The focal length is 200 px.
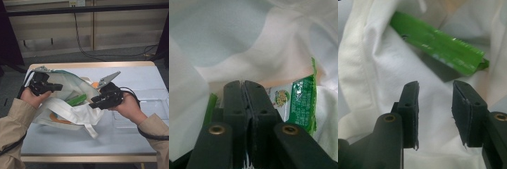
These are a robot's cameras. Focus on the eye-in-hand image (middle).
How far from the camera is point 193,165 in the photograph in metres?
0.052

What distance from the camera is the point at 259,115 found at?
0.078 metres

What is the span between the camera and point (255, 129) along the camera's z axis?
0.077 m

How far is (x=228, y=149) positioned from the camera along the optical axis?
5.9cm

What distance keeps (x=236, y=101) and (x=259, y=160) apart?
1.01 inches

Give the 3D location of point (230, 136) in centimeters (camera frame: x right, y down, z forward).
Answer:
(-0.8, 1.7, 6.5)

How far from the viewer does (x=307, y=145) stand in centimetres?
6.4

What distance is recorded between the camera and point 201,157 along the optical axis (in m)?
0.055

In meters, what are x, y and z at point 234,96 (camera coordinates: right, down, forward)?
(-0.009, 0.006, 0.092)

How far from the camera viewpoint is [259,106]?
3.32 inches

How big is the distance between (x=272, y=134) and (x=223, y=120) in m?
0.021

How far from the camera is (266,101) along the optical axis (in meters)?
0.090

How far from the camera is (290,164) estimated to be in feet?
0.194

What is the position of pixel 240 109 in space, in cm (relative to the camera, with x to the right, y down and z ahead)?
(-0.5, 1.0, 8.1)
